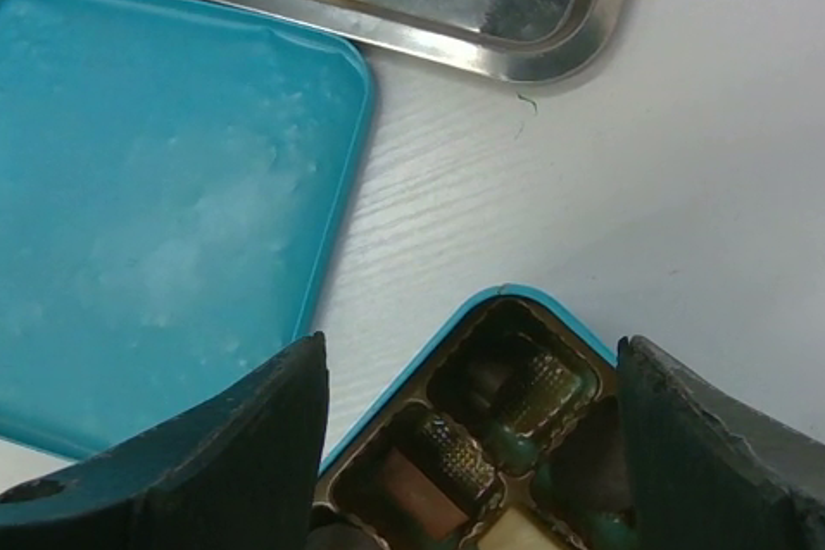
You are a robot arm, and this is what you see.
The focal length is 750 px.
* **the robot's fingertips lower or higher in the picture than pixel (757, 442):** higher
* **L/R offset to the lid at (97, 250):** left: 15.2 cm
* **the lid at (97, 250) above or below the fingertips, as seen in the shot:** above
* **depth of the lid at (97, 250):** 30.0 cm
